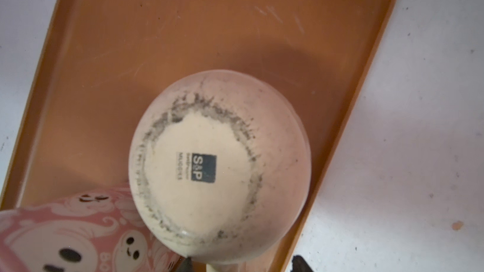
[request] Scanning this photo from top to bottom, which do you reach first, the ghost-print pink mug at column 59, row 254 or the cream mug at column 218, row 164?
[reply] The cream mug.
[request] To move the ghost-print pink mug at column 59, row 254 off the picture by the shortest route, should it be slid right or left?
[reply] Left.
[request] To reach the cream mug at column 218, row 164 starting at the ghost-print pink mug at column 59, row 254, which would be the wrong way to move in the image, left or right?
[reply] Left.
